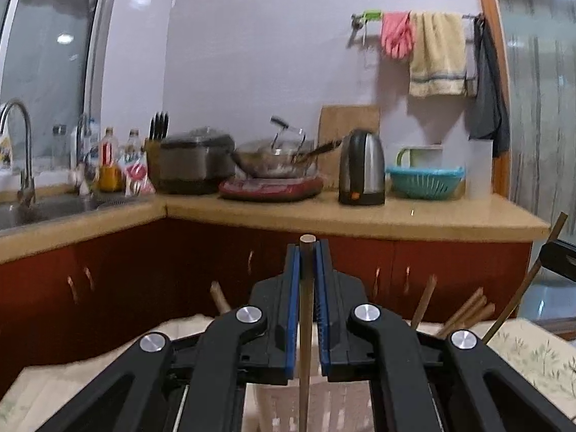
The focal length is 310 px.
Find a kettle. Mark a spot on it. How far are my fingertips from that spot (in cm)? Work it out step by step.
Where the fingertips would meet: pixel (306, 255), depth ≈ 13.1 cm
Kettle: pixel (362, 170), depth ≈ 90.5 cm
Forward = object depth - fingertip depth = 90.5 - 13.1 = 77.4 cm
Right of the fingertips ≈ 16.3 cm
Down from the fingertips ≈ -4.6 cm
Total distance = √(forward² + right² + down²) = √(77.4² + 16.3² + (-4.6)²) = 79.2 cm
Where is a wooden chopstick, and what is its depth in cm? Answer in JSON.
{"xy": [512, 306], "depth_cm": 16.6}
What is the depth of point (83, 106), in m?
1.254
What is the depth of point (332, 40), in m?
1.316
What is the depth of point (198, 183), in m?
1.085
